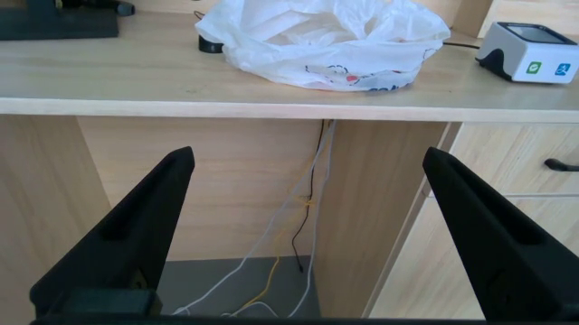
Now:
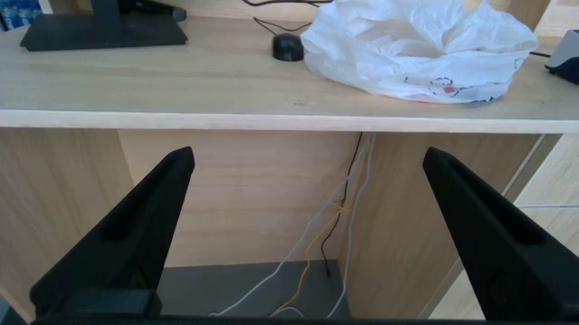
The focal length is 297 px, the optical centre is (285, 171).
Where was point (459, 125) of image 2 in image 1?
[349, 111]
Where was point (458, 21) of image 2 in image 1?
[376, 12]
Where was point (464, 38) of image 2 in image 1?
[383, 29]
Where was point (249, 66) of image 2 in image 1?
[168, 57]
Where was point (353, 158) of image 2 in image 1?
[315, 153]
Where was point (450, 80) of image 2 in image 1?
[343, 68]
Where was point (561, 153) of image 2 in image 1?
[466, 141]
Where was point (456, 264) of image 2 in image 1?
[390, 257]
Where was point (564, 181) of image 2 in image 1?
[478, 171]
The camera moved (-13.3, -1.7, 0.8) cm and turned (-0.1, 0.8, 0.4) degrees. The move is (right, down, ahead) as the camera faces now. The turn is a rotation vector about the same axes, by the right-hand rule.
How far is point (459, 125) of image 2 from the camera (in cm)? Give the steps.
In image 1: (349, 111)
Lens distortion: small
With the camera's turn undone = (349, 111) rotated by (0.1, -0.8, -0.4) degrees = (344, 110)
Shift in x = 344 - 459 = -115 px
Pixels from centre = 344 - 285 = 59 px
Depth = (focal length × move right - pixels from centre × move ahead) / shift = (297 × (-13.3) - 59 × 0.8) / (-115) = (-3950.1 - 47.2) / (-115) = -3997.3 / (-115) = 34.8 cm
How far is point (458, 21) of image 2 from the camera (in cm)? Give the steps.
In image 1: (376, 12)
Lens distortion: small
With the camera's turn undone = (376, 12) rotated by (0.1, -0.8, -0.4) degrees = (370, 11)
Shift in x = 370 - 458 = -88 px
Pixels from centre = 370 - 285 = 85 px
Depth = (focal length × move right - pixels from centre × move ahead) / shift = (297 × (-13.3) - 85 × 0.8) / (-88) = (-3950.1 - 68) / (-88) = -4018.1 / (-88) = 45.7 cm
